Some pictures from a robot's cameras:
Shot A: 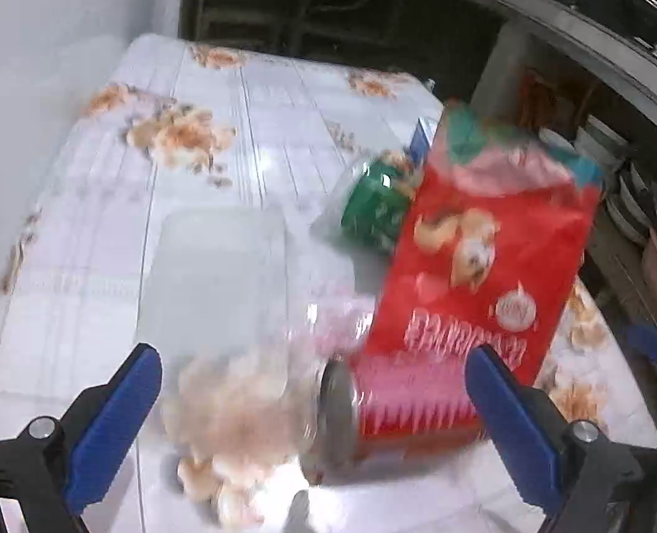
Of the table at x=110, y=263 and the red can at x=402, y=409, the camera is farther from the table.
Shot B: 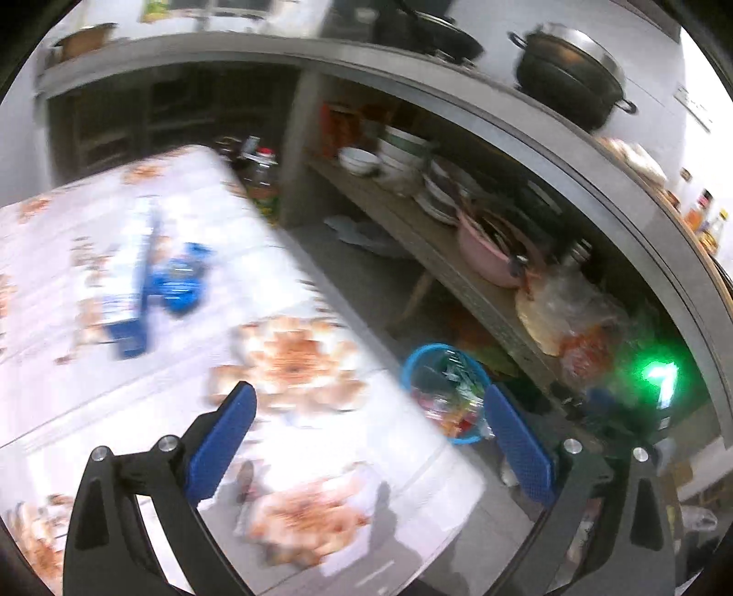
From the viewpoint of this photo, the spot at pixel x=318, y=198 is 1079 millimeters away.
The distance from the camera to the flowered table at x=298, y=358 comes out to 237 millimeters.
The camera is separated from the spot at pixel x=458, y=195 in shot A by 249 millimeters.
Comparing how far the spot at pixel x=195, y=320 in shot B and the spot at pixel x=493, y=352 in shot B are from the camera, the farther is the spot at pixel x=493, y=352 in shot B.
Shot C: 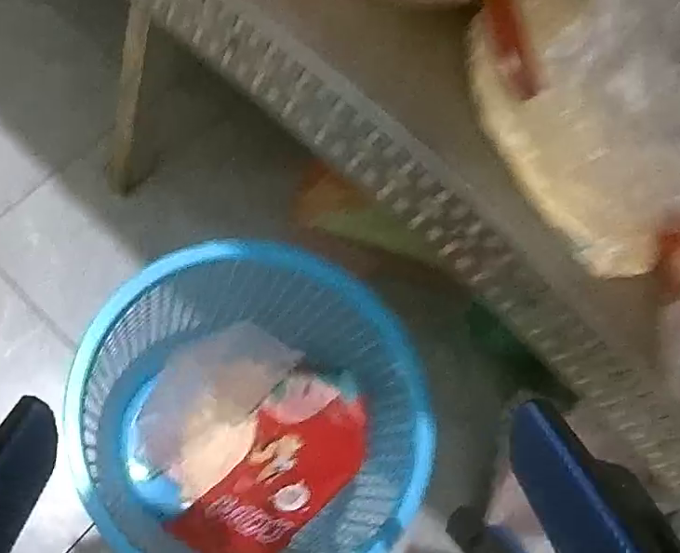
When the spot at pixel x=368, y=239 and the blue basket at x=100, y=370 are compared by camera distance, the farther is the spot at pixel x=368, y=239.
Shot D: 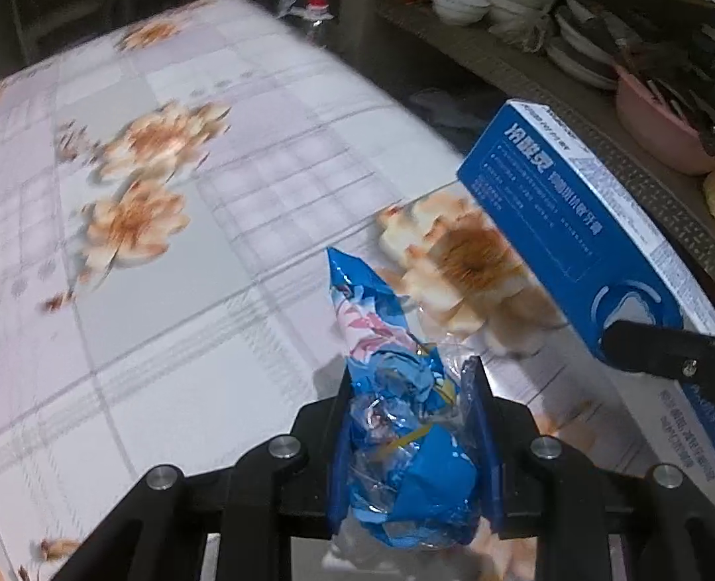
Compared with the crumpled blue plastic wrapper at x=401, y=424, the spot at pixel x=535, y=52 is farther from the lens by 575 millimeters.
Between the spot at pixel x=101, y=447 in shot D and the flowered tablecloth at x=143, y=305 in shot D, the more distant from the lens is the flowered tablecloth at x=143, y=305 in shot D.
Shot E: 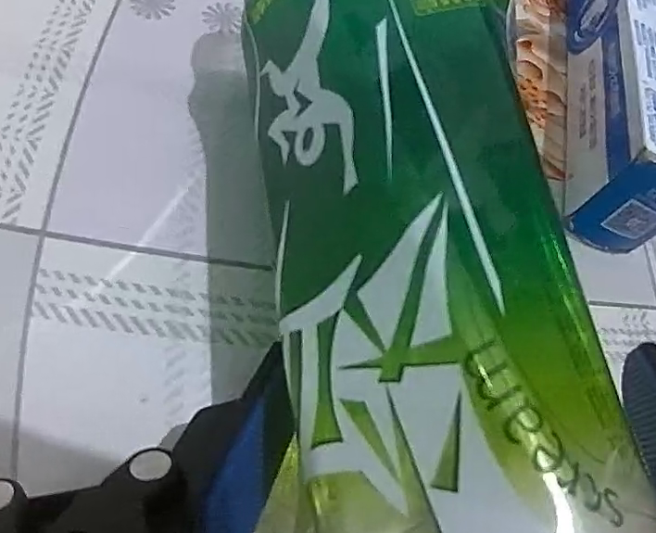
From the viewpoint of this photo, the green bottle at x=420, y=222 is 89 millimeters away.
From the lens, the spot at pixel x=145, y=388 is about 125 millimeters away.
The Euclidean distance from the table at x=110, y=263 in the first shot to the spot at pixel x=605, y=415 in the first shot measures 442 millimeters.
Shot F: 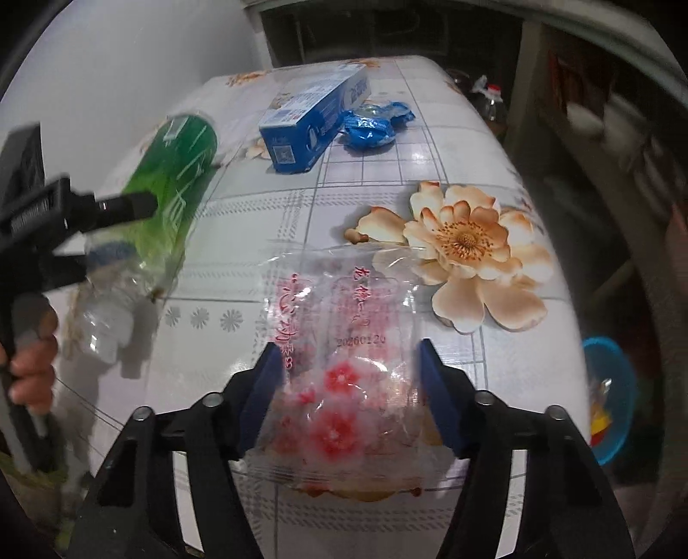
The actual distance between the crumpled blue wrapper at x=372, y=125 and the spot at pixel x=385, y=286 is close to 135 millimeters.
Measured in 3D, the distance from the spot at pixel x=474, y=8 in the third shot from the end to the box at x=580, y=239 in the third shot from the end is 789 millimeters.
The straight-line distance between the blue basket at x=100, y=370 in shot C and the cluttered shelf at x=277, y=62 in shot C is 222 millimeters.
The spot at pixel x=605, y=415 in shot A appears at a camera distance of 269 millimeters.
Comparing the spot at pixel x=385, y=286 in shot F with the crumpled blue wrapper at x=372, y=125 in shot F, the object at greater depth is the crumpled blue wrapper at x=372, y=125 in shot F.
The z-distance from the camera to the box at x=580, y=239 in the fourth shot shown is 136 millimeters.
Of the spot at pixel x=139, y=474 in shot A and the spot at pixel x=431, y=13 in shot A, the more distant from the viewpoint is the spot at pixel x=431, y=13 in shot A.
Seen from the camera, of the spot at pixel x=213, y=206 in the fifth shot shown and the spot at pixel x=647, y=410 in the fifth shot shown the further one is the spot at pixel x=213, y=206 in the fifth shot shown.
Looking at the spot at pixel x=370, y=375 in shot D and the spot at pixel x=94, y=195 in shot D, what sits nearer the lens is the spot at pixel x=370, y=375 in shot D.
